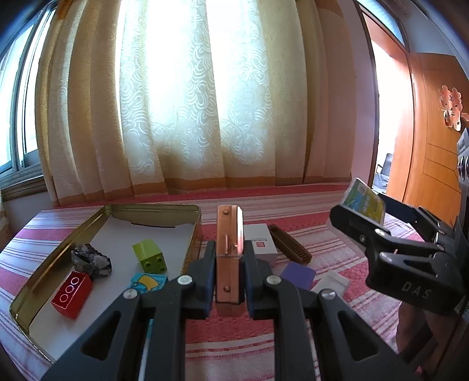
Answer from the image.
(1) Where is the brown comb located with respect to the camera? Answer as x, y, z in cm, with axes x right, y down, z forward.
Solution: (9.1, 6.7, 25.3)
(2) I need the 3D location of the purple square in the camera's coordinate frame (x right, y down, z forward). What is it in cm?
Solution: (8.2, 8.8, 19.1)
